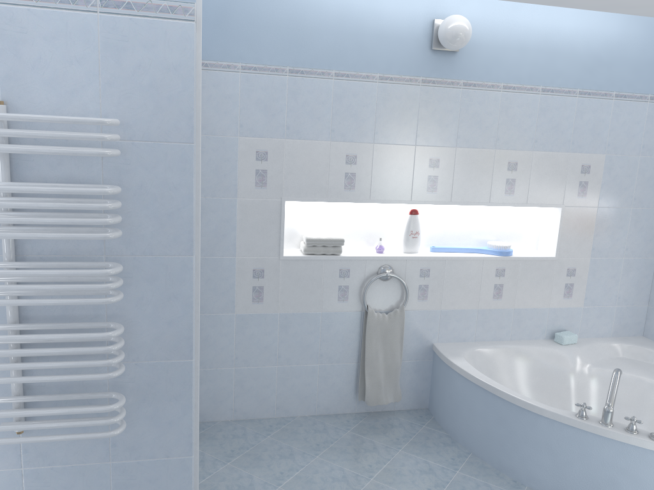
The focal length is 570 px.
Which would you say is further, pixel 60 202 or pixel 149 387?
pixel 149 387

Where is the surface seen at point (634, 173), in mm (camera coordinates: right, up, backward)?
(1967, 456, -3623)

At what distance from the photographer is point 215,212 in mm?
3109

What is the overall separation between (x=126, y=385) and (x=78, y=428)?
0.19m

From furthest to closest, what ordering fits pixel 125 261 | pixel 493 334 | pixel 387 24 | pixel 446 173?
pixel 493 334, pixel 446 173, pixel 387 24, pixel 125 261

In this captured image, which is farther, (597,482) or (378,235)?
(378,235)

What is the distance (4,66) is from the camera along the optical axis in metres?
1.49

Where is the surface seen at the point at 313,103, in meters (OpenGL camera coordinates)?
(-0.08, 0.78, -3.10)

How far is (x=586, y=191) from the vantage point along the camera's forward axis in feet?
11.7

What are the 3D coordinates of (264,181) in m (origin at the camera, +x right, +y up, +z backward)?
(-0.34, 0.35, -3.13)

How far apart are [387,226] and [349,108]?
797 mm

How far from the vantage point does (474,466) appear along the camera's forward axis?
3.04 meters

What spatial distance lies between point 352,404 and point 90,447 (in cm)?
202

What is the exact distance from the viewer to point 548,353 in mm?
3592

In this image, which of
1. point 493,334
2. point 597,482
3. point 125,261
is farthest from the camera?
point 493,334

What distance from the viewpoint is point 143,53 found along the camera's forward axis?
1.56 metres

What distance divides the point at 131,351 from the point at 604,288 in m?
3.17

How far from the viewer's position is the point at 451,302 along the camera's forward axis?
3533 millimetres

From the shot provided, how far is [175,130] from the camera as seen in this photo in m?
1.62

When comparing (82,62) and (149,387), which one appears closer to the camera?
(82,62)

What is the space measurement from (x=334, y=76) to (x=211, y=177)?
0.87m

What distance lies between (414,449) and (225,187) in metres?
1.80

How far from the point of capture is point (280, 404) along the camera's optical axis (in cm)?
343
